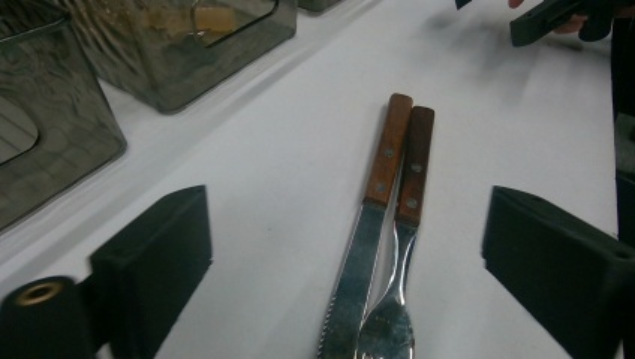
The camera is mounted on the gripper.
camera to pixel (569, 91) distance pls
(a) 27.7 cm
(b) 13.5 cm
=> a
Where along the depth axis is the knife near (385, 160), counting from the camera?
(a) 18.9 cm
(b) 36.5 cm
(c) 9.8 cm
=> a
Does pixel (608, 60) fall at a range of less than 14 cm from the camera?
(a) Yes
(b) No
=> b
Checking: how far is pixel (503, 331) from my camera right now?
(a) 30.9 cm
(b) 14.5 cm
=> b
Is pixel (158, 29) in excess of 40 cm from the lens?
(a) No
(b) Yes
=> a
